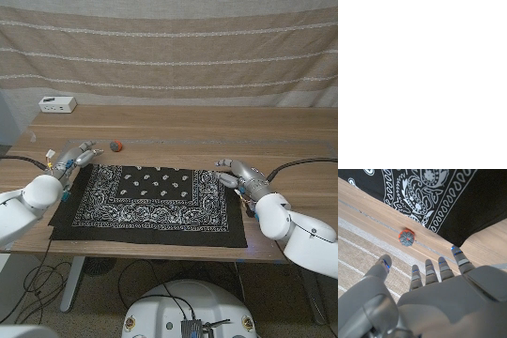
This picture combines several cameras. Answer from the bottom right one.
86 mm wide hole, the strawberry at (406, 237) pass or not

yes

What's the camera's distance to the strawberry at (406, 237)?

approximately 266 mm

